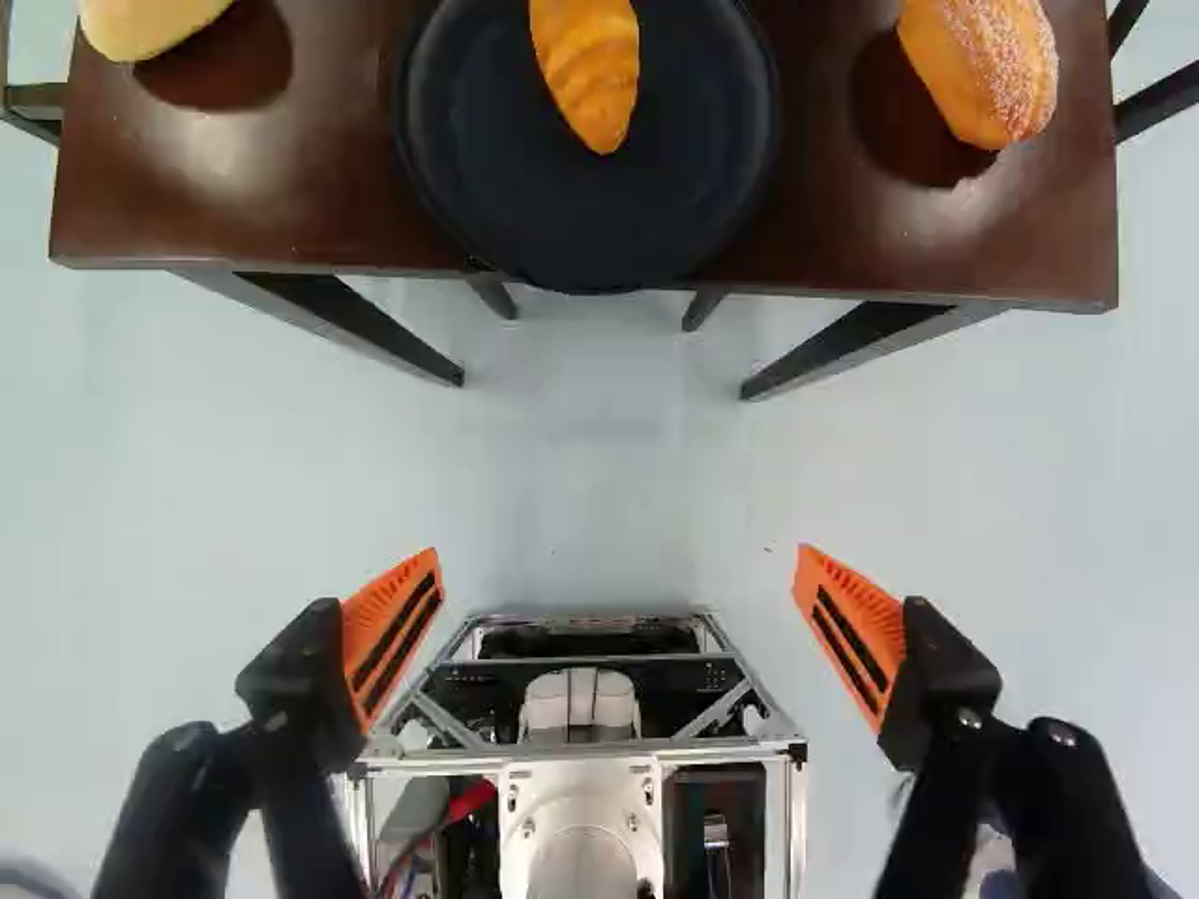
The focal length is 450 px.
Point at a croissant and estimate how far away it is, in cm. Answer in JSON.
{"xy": [589, 77], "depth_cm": 27.4}
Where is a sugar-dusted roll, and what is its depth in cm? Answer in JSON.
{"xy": [991, 64], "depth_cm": 27.2}
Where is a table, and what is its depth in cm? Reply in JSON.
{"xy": [317, 199], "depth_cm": 30.8}
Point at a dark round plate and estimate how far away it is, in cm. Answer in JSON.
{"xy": [581, 235], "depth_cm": 31.2}
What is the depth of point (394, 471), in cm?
101.5
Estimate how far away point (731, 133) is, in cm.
31.3
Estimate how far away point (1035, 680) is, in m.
1.089
